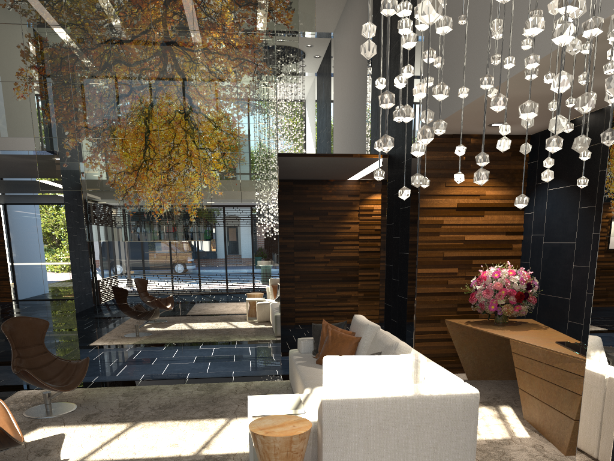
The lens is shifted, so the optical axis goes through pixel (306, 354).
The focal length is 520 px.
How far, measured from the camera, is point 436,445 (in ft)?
11.0

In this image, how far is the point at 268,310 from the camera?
738cm

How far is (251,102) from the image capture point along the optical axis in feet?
19.5

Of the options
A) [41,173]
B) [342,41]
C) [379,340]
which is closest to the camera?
[379,340]

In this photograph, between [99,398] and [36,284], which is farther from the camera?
[36,284]

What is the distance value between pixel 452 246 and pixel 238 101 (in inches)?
117

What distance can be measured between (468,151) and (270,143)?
2.28 metres

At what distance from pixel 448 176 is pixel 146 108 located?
3.51 m

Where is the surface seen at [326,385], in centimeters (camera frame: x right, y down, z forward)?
(13, 20, 347)

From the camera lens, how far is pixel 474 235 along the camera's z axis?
6.10m

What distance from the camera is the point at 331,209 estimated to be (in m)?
10.0

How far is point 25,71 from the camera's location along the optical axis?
5607 mm

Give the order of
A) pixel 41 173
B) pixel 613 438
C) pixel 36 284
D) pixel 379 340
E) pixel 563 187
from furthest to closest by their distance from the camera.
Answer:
1. pixel 36 284
2. pixel 41 173
3. pixel 563 187
4. pixel 379 340
5. pixel 613 438

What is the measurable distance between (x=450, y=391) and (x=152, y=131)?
462 cm

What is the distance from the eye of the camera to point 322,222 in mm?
10088

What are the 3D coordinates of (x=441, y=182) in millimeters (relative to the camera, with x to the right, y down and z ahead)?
(1537, -1978, 5930)

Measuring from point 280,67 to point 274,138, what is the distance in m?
1.39

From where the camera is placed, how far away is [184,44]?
226 inches

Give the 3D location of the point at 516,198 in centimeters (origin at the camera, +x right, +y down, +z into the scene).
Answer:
(56, -42, 138)

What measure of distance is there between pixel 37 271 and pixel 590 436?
52.7 ft

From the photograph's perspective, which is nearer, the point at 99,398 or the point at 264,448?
the point at 264,448

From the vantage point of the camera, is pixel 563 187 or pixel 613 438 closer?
pixel 613 438

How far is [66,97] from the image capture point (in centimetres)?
571
